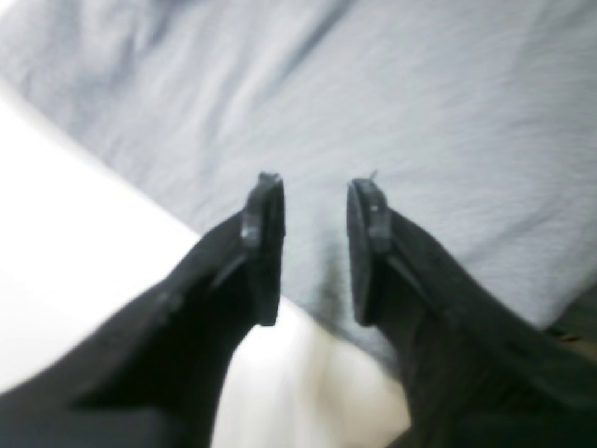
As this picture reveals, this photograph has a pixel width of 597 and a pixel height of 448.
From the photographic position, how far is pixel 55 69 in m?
0.215

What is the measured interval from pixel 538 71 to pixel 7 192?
34.8 cm

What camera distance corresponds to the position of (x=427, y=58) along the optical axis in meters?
0.223

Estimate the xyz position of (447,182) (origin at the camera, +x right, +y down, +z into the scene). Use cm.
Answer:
(9.6, -2.6, 21.2)

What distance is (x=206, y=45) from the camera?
0.219 m

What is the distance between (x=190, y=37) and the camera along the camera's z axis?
0.219m

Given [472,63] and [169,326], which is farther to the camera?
[472,63]

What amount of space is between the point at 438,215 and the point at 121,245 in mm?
193

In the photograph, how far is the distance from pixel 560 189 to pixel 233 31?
23.5 centimetres

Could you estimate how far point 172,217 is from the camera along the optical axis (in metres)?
0.210

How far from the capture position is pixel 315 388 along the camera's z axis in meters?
0.202

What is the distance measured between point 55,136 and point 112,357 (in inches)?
8.22

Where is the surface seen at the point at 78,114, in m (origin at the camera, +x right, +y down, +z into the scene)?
(-0.133, -0.066, 0.214)

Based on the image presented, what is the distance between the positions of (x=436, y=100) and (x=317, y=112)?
80 millimetres

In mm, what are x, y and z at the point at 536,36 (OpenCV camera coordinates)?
(167, -131, 225)

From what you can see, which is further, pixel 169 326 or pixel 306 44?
pixel 306 44

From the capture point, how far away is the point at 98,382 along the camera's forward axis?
51 mm

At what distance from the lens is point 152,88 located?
0.216 metres

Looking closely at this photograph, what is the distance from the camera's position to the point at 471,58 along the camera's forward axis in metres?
0.223

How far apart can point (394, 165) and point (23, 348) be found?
24.5 cm
